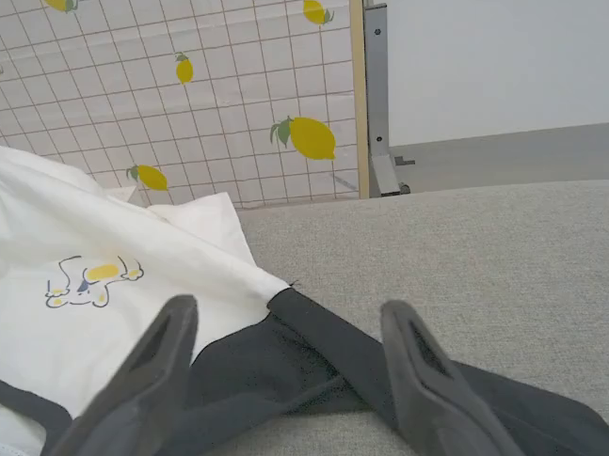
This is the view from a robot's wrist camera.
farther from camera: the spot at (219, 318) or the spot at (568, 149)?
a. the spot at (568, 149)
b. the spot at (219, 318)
a.

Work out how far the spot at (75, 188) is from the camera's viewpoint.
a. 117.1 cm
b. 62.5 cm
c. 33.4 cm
c.

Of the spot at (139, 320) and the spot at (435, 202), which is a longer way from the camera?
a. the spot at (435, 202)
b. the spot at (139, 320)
a.

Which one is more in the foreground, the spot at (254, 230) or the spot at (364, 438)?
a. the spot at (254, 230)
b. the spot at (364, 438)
b.

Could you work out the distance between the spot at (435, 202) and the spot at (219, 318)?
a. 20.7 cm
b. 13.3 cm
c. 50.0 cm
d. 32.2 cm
a.

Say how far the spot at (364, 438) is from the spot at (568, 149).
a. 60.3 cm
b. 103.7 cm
b.

